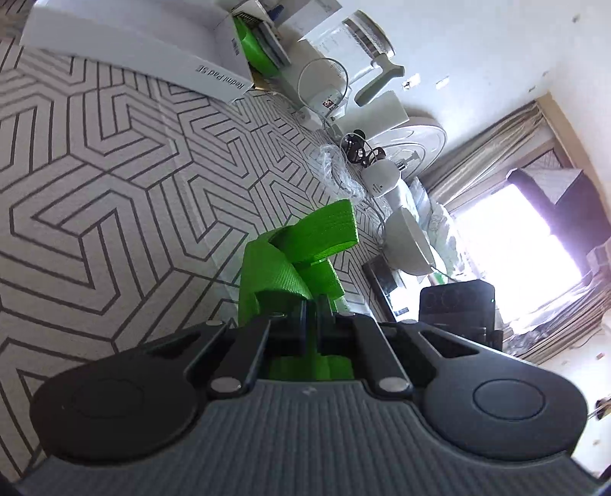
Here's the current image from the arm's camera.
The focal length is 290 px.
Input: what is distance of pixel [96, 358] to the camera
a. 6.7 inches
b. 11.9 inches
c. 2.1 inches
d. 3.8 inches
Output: d. 3.8 inches
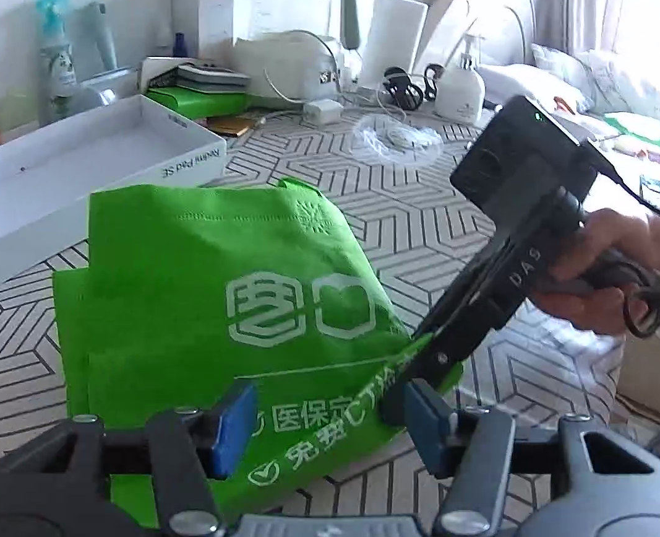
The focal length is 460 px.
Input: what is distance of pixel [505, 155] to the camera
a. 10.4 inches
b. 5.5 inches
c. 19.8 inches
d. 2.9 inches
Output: a. 10.4 inches
